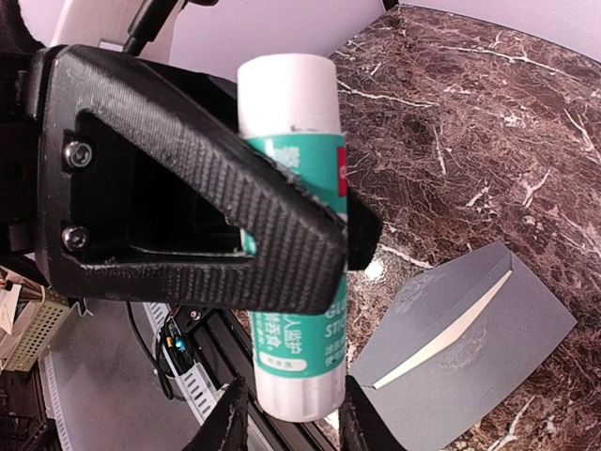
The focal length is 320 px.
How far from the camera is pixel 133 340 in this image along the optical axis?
464 mm

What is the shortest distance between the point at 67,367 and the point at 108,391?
17.4 cm

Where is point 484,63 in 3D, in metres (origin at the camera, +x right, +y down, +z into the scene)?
(0.324, -0.274, 0.429)

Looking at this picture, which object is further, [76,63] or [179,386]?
[179,386]

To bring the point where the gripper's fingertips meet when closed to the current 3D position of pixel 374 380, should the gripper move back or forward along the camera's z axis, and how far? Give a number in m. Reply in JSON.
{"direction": "forward", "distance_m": 0.206}

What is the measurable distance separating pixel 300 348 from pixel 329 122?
4.6 cm

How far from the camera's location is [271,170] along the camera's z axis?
0.056m

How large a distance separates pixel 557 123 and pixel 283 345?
1.590 ft

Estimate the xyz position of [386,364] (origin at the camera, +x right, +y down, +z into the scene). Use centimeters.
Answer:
(9.8, 14.3, 30.2)

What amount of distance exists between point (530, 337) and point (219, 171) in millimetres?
335

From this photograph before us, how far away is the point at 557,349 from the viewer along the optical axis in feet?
0.747

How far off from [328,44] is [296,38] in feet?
0.279

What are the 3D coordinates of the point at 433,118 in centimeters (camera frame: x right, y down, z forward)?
(20.7, -15.6, 42.2)

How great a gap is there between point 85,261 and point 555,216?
415 millimetres

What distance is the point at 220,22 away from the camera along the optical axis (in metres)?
0.483

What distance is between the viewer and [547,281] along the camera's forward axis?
0.862 ft

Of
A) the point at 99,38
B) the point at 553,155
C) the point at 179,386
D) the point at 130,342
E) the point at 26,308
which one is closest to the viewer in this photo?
the point at 99,38

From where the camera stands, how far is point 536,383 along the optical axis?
0.223m

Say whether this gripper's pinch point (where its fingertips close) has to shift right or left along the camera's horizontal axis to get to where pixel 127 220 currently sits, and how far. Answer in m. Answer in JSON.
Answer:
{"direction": "left", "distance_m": 0.044}

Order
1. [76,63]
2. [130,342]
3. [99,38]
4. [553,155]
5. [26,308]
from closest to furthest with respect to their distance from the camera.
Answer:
[76,63] < [99,38] < [553,155] < [130,342] < [26,308]

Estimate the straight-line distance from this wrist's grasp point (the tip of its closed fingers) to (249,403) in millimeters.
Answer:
297

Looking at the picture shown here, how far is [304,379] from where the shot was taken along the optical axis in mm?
65

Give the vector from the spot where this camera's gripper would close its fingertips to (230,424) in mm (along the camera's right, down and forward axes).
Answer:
(-15, -5, -27)

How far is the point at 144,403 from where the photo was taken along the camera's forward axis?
397mm

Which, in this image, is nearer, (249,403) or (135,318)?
(249,403)

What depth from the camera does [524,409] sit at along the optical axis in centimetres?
21.8
